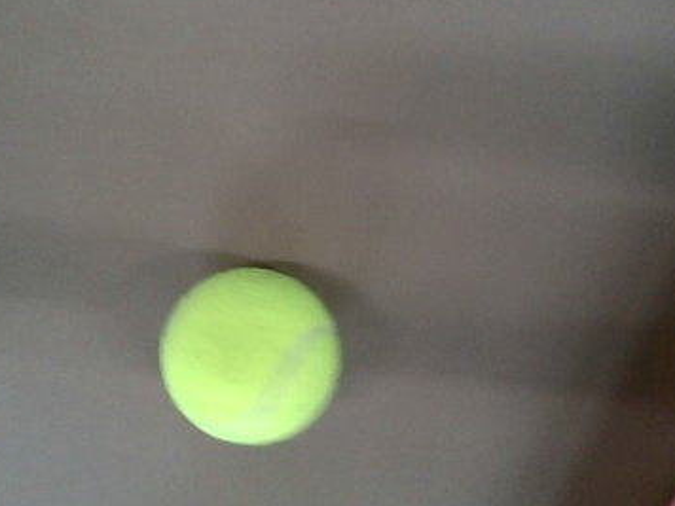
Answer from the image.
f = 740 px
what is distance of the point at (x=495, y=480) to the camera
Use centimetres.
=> ~29.3 cm
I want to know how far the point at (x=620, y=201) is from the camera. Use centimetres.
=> ~23.5 cm
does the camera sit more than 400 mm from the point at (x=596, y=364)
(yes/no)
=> no
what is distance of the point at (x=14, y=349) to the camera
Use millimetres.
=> ~252 mm
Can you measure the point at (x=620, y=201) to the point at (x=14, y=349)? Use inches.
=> ~8.2 in
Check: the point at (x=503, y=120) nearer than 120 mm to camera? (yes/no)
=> no
